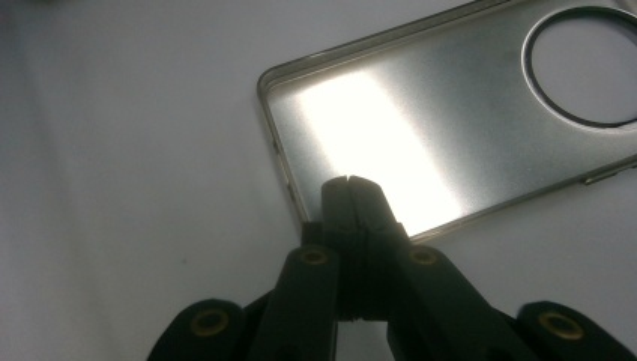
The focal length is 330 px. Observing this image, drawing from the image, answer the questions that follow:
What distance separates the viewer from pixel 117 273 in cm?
11.7

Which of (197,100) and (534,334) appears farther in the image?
(197,100)

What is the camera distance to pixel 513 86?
5.05 inches

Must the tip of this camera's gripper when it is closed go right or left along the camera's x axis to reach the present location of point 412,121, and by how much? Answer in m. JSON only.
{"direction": "right", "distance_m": 0.028}

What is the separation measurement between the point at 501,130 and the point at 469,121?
1.2 cm

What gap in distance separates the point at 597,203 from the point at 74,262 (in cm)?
19.0

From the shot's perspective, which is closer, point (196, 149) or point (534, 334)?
point (534, 334)

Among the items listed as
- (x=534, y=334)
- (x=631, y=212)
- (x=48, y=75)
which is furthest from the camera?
(x=48, y=75)

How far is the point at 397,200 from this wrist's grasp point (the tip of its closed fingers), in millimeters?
21

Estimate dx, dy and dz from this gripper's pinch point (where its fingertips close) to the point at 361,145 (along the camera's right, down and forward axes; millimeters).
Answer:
(8, -20, 12)

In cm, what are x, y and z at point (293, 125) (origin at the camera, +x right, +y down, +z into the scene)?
(-1.0, -2.1, 12.8)

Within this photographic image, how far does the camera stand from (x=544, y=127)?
0.124 m

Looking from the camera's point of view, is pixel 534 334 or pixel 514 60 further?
pixel 514 60

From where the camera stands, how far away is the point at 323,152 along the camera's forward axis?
124 mm

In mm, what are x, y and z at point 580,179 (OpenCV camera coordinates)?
(95, 0, 118)

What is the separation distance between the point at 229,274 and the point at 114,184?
57 mm

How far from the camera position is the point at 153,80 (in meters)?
0.136

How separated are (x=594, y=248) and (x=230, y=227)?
0.418 ft

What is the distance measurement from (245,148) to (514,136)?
103mm

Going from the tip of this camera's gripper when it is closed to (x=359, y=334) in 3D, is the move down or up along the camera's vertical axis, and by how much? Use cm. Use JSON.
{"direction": "down", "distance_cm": 4.0}

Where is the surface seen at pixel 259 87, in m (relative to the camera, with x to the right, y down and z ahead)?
(-0.024, -0.038, 0.132)

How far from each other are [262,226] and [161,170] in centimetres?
4.6

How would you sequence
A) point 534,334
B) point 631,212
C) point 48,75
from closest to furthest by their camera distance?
1. point 534,334
2. point 631,212
3. point 48,75

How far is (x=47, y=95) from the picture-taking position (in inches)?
5.34

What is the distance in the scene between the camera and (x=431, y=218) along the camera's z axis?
116 mm

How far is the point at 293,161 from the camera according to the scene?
124mm

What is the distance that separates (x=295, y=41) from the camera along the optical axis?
137 millimetres
